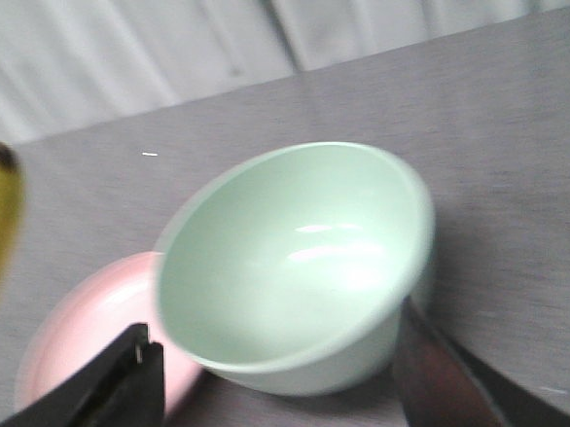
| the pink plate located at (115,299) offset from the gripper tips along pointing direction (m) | 0.33 |
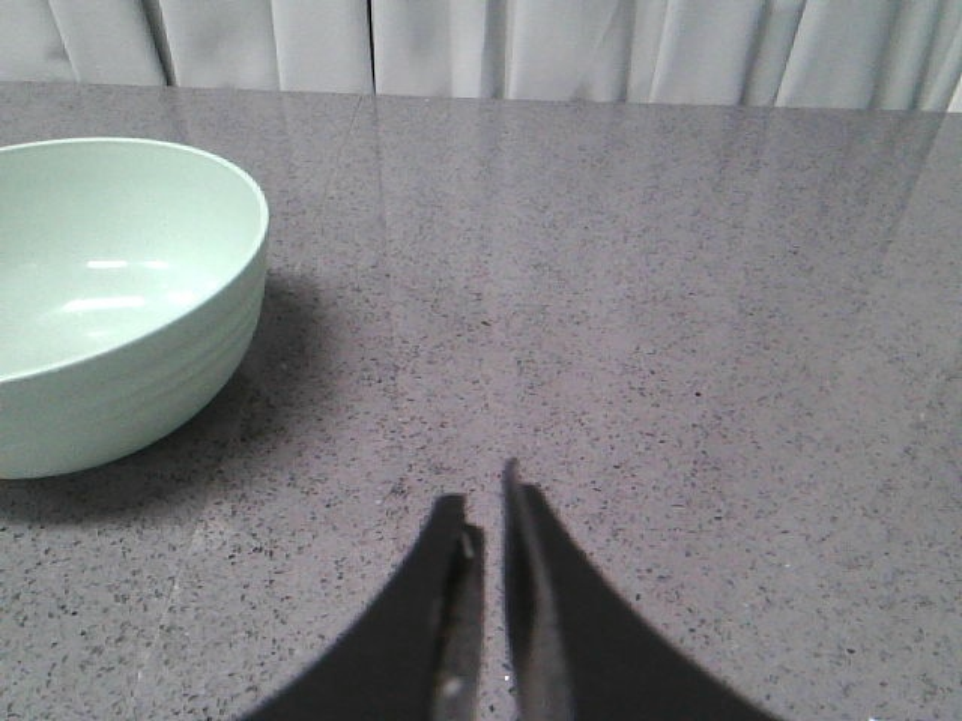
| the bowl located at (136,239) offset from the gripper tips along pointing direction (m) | 0.31 |
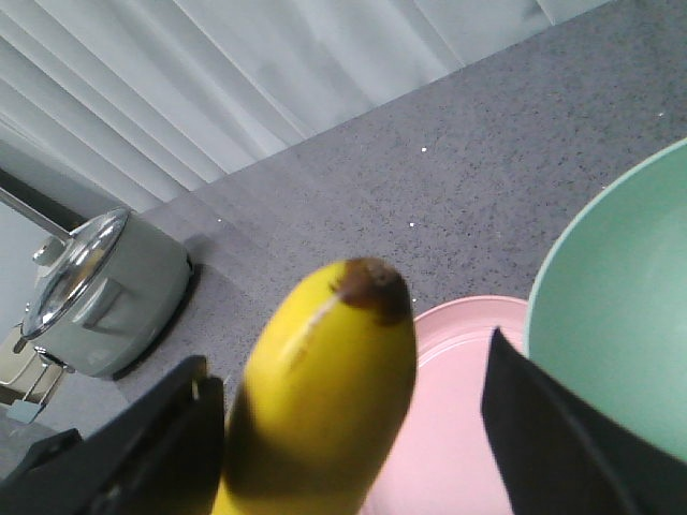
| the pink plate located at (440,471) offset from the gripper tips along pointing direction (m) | 0.17 |
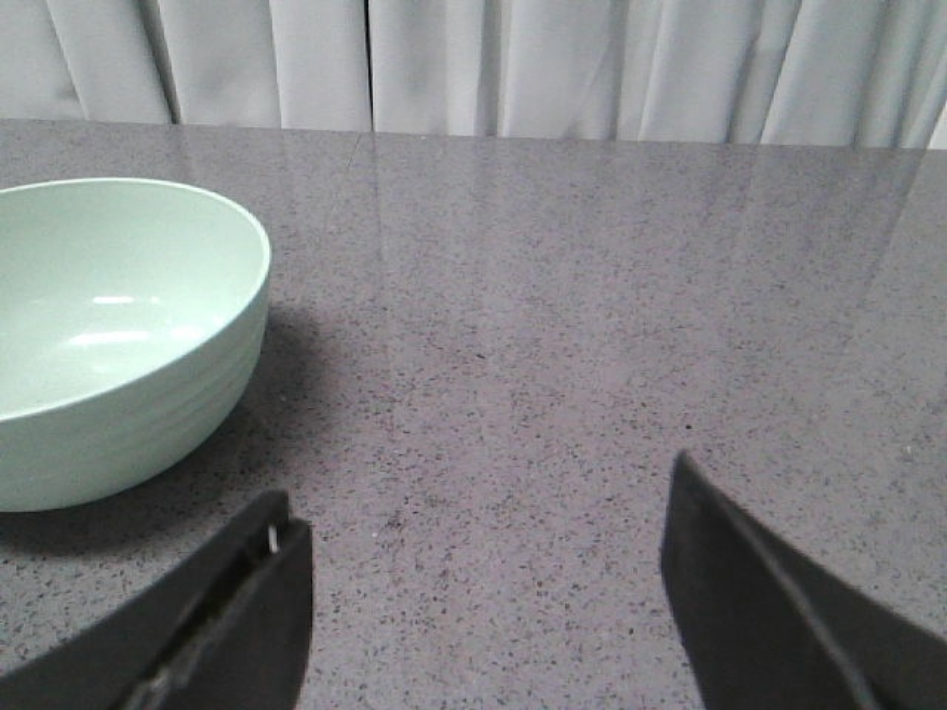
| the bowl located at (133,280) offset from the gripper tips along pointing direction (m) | 0.31 |
